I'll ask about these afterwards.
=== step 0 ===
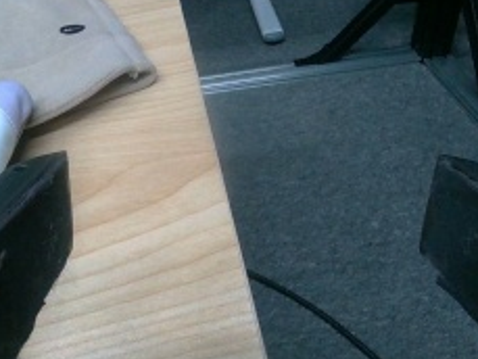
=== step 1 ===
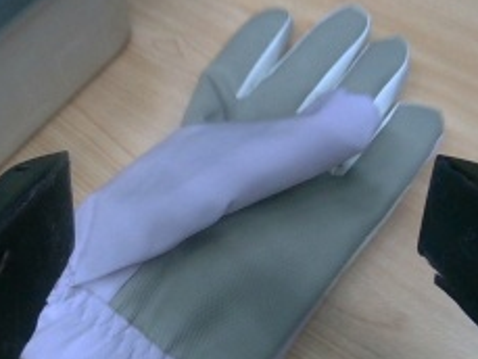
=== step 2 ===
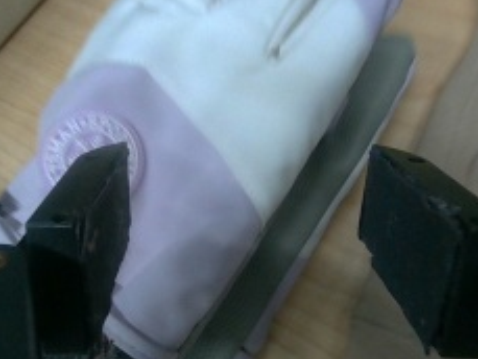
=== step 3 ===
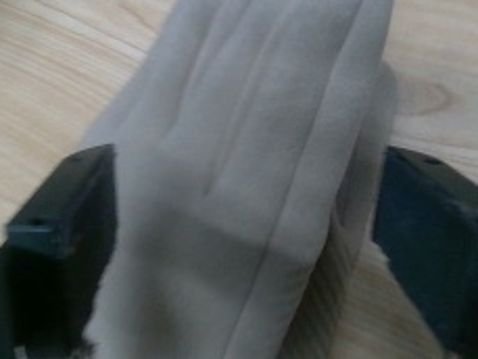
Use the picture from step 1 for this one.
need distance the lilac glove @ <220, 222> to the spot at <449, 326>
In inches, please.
4.1 inches
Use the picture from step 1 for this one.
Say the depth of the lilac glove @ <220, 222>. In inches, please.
7.3 inches
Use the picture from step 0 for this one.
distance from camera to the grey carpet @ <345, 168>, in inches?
40.4 inches
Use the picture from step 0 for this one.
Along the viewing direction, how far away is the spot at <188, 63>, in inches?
9.5 inches
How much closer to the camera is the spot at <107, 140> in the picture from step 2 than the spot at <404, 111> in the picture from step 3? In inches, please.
1.3 inches
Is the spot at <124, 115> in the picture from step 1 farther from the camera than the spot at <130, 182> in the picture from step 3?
Yes
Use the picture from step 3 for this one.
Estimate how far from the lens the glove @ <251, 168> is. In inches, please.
5.0 inches
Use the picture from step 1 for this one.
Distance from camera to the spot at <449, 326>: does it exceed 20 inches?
No
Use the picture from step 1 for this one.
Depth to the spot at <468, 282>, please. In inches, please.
3.4 inches
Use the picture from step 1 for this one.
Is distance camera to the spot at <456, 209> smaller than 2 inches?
No
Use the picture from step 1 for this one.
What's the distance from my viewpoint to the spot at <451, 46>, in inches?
10.2 inches
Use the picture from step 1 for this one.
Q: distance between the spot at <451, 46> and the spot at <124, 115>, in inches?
7.3 inches
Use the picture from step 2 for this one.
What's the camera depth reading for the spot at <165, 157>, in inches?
5.2 inches
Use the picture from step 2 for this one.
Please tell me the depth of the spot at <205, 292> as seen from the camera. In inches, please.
4.9 inches
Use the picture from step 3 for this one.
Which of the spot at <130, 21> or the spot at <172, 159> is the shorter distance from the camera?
The spot at <172, 159>
